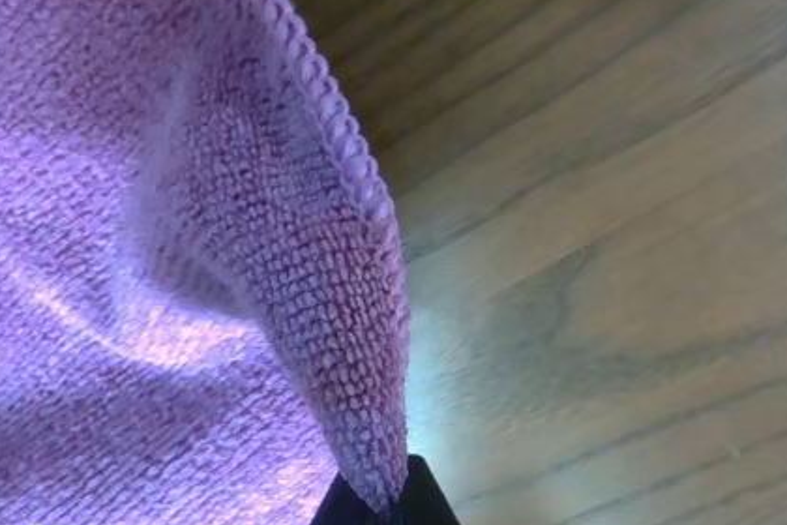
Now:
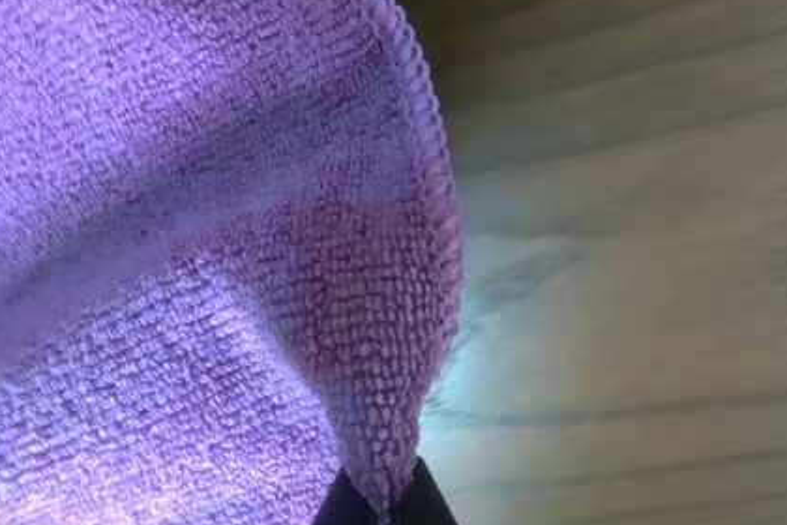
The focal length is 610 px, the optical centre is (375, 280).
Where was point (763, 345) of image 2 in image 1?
[494, 441]
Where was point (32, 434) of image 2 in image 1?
out of view
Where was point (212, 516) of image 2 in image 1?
out of view
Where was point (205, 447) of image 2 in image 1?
out of view
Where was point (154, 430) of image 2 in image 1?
out of view
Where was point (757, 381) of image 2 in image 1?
[508, 470]
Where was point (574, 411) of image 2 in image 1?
out of view
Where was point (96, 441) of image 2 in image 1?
out of view
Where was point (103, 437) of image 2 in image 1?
out of view
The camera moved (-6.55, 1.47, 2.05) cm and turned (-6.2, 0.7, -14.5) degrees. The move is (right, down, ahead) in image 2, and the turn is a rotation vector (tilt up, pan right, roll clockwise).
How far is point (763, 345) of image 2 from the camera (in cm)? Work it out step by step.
Same point in image 1: (494, 441)
Lens distortion: small
Without the rotation = (494, 441) rotated by (6.2, -0.7, 14.5) degrees = (449, 395)
Parallax in x = 449 - 763 = -314 px
Pixels from centre = 449 - 375 = 74 px
Depth = (focal length * move right - pixels from centre * move ahead) / parallax = (610 * (-6.55) - 74 * 2.05) / (-314) = (-3995.5 - 151.7) / (-314) = -4147.2 / (-314) = 13.2 cm
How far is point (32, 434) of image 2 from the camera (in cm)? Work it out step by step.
Same point in image 1: out of view, so can't triangulate
Estimated depth: about 12.5 cm
